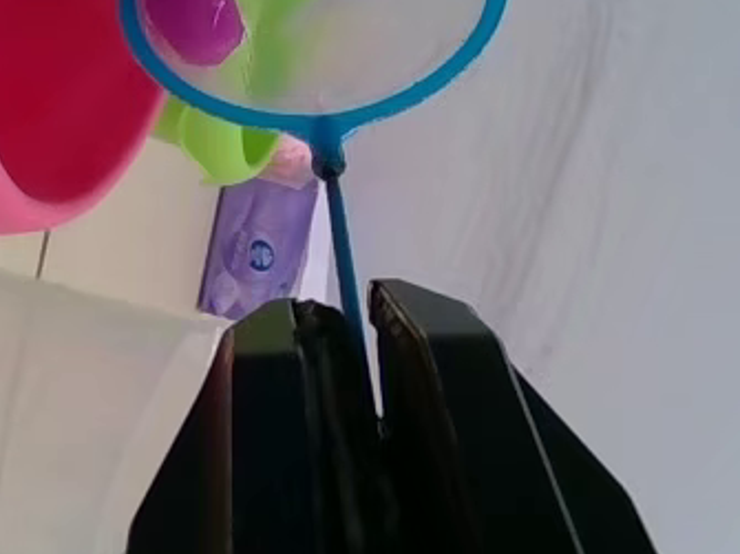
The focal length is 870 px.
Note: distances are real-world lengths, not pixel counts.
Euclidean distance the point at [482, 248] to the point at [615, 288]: 11 centimeters
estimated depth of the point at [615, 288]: 73 centimeters
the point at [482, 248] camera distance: 74 centimeters
